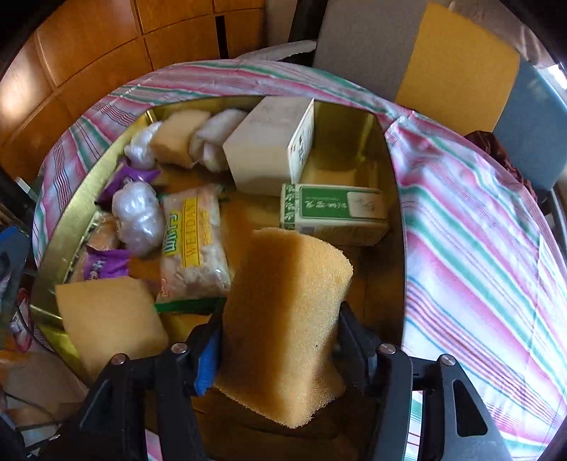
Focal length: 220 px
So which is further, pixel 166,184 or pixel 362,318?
pixel 166,184
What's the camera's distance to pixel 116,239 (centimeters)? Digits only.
15.3
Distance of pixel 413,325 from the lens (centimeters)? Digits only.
13.1
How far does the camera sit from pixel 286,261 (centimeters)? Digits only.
8.5
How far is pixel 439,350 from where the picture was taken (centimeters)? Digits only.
12.6
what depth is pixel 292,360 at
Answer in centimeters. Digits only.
7.5
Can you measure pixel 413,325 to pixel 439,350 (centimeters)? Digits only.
4.0
